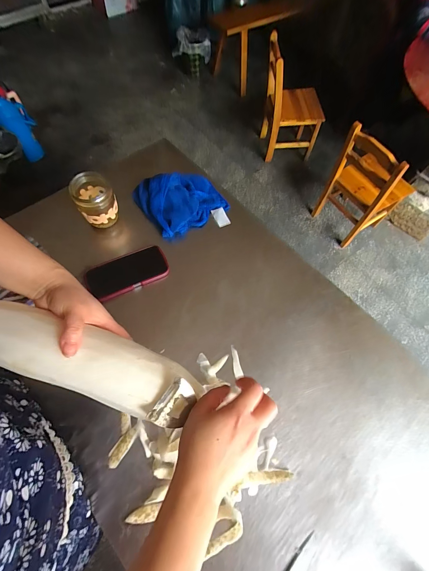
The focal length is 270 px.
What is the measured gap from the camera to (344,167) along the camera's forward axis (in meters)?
1.468

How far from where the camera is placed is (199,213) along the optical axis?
2.155 feet

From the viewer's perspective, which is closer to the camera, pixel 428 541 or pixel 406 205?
pixel 428 541

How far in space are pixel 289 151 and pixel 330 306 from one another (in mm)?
2018

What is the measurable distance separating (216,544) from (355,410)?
31.4 centimetres

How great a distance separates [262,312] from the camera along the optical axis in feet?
1.888

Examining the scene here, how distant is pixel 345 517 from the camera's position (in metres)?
0.428

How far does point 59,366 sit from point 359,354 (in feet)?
1.712

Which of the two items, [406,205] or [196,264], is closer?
[196,264]

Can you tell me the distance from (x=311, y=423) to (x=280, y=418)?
56 millimetres

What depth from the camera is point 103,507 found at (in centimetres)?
42.9

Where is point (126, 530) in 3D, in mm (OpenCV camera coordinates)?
(-131, 363, 400)

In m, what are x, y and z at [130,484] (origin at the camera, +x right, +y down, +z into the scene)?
(-0.136, 0.322, 0.436)

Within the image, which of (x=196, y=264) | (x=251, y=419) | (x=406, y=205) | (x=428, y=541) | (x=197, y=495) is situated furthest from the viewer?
(x=406, y=205)

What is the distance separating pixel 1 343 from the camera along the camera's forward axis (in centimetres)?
28.5

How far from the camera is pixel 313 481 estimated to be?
17.58 inches

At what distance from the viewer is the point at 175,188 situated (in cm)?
64.6

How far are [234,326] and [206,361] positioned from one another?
0.310 ft

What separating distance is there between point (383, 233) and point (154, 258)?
1.759m

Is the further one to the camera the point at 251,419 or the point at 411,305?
the point at 411,305

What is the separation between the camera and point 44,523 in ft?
0.957

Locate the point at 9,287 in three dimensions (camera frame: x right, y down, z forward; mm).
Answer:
(-250, 3, 330)

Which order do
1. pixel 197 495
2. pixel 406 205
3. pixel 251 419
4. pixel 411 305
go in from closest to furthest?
1. pixel 197 495
2. pixel 251 419
3. pixel 411 305
4. pixel 406 205
